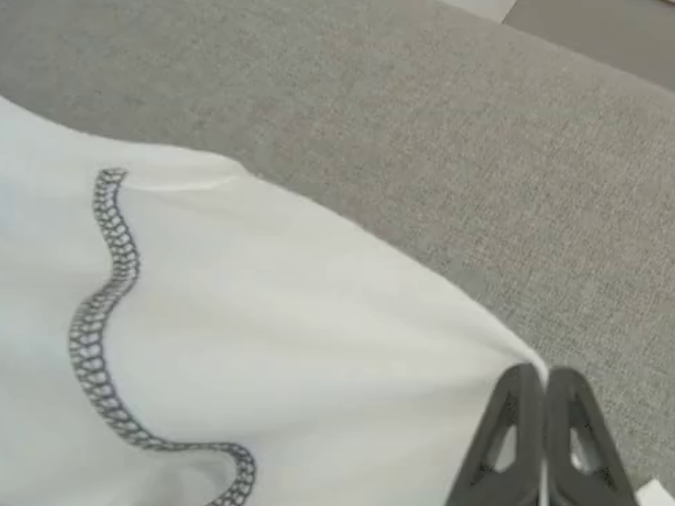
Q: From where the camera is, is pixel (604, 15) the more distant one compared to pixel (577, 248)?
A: Yes.
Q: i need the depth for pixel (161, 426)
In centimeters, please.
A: About 16.8 cm.
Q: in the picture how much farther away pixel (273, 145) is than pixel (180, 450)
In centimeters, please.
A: About 6.1 cm.
